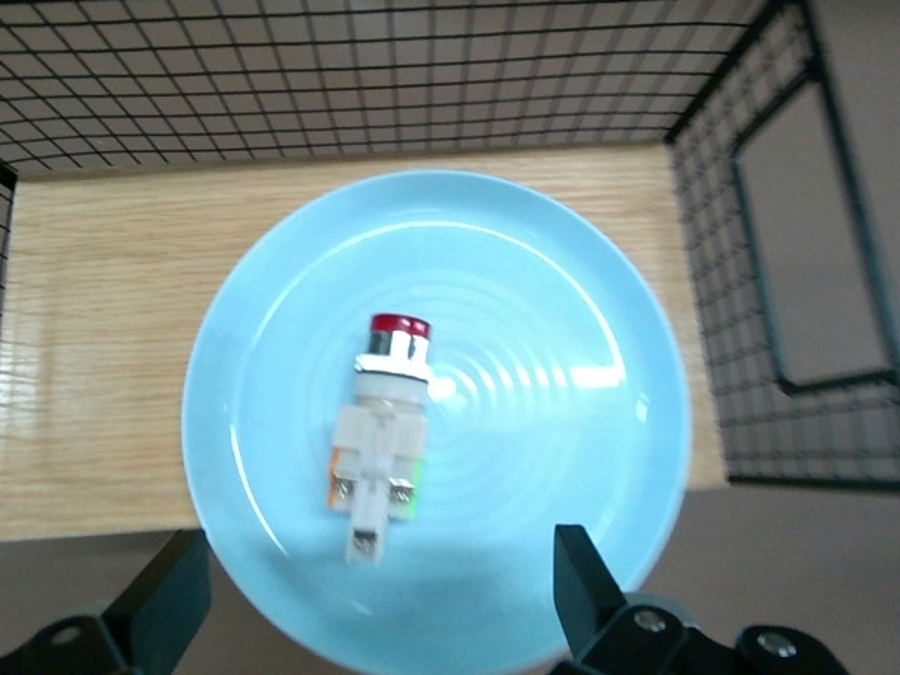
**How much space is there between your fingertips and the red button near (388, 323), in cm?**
9.1 centimeters

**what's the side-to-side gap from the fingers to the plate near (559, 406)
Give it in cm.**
right: 6.7 centimeters

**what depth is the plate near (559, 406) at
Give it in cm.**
24.0 centimeters

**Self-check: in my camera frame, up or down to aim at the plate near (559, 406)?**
up

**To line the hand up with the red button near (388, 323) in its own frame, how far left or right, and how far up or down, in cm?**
left: 0.3 centimeters, then up: 5.4 centimeters

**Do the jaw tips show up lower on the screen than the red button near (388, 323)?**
yes

